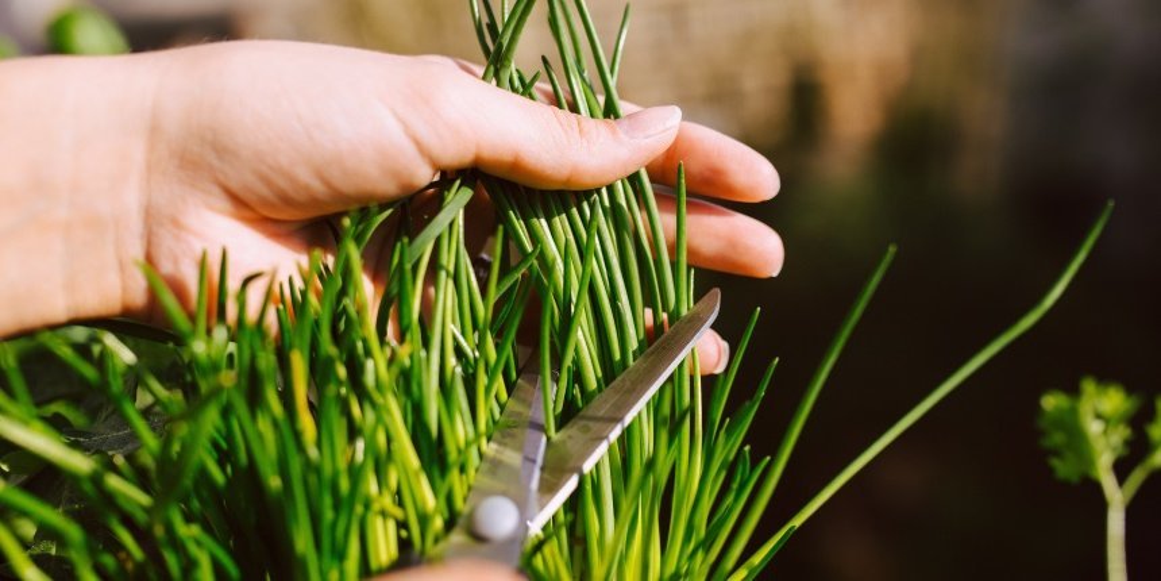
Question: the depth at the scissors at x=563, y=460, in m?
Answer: 0.284 m.

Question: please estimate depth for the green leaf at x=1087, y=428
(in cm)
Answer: 31.9 cm.

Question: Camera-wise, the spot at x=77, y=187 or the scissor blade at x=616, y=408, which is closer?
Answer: The scissor blade at x=616, y=408.

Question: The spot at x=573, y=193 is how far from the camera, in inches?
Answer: 13.0 in.

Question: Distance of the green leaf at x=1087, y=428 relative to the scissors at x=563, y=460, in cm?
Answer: 13.9 cm.

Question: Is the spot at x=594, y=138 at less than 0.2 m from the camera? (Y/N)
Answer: N.

